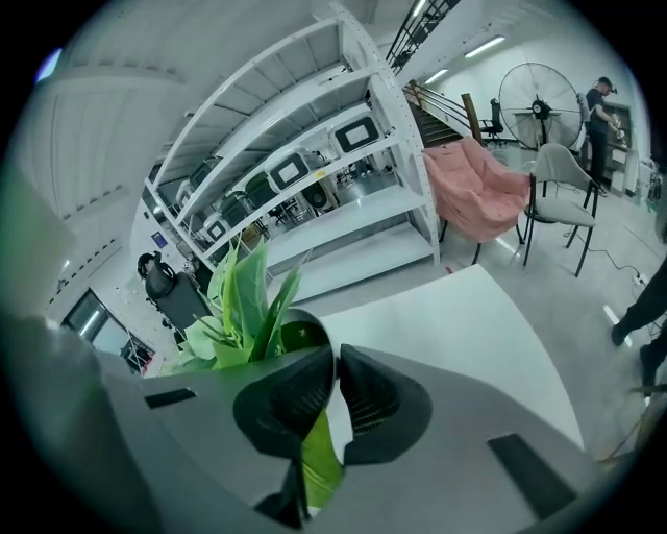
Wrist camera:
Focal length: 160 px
(1) How far from the camera would you say the spot at (310, 195) is?
Solution: Maybe 2.24 m.
(2) How far from the camera would you say the spot at (385, 215) is?
Solution: Maybe 1.02 m.
(3) How far from the camera would you say the spot at (411, 284) is?
Solution: Maybe 1.23 m.
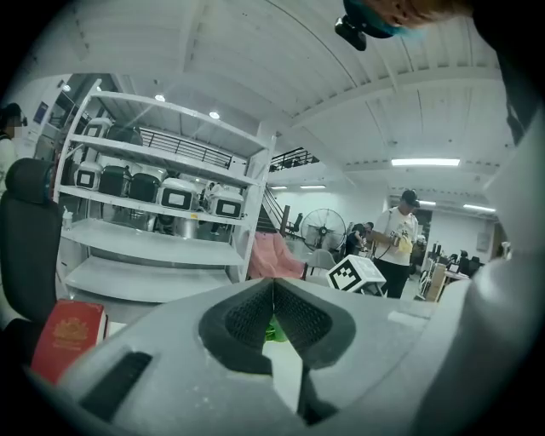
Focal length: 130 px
(4) How far from the camera would you say the spot at (213, 119) is?
Solution: Maybe 0.92 m.
(5) How far from the camera would you say the spot at (302, 198) is?
Solution: Maybe 5.78 m.
(6) How far from the camera would you say the spot at (198, 253) is?
Solution: Maybe 1.18 m.
